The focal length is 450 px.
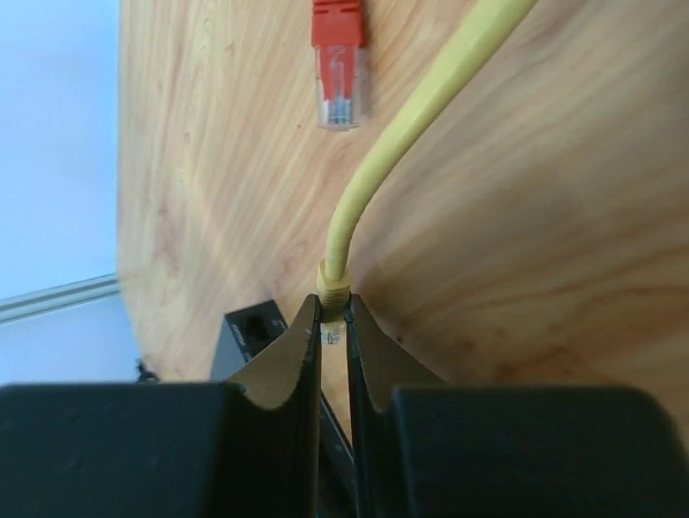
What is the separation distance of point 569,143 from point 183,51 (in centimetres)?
22.0

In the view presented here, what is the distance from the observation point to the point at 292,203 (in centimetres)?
17.5

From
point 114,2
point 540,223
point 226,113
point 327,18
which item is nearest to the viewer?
point 540,223

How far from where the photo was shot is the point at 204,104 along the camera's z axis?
0.229m

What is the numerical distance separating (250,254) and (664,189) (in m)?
0.184

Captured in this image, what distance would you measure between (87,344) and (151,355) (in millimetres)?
201

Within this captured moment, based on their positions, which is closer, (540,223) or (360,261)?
(540,223)

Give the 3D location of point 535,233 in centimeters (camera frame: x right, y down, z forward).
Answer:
(4.0, -0.5, 9.2)

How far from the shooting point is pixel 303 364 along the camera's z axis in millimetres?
90

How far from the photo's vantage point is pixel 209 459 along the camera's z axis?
0.031 meters

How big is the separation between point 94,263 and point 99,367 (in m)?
0.177

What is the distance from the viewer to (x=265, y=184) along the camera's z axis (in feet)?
0.632

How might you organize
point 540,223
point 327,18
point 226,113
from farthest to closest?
point 226,113, point 327,18, point 540,223

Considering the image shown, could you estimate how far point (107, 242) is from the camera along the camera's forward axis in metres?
0.660

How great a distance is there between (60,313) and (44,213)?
0.280 m

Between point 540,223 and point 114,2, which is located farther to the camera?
point 114,2

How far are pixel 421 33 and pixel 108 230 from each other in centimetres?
63.6

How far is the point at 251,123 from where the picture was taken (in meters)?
0.189

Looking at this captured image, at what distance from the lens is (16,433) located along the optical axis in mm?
32

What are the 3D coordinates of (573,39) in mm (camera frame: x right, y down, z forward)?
(40, -38, 77)

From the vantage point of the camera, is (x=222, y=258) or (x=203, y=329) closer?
(x=222, y=258)

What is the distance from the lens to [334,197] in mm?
151

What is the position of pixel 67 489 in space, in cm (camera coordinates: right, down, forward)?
(-1.9, 1.5, 3.0)
